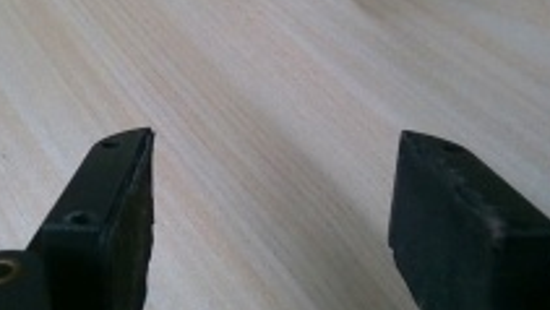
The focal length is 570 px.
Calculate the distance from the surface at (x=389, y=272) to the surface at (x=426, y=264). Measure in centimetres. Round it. Roughly 6 centimetres.
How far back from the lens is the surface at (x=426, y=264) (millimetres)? Roughly 91 millimetres.
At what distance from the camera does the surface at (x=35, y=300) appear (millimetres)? Roughly 61 millimetres.
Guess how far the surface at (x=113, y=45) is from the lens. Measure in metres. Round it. Roughly 0.18 metres.
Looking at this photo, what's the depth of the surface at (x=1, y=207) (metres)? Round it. Roughly 0.17 metres.
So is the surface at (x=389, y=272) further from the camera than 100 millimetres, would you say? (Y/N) Y.
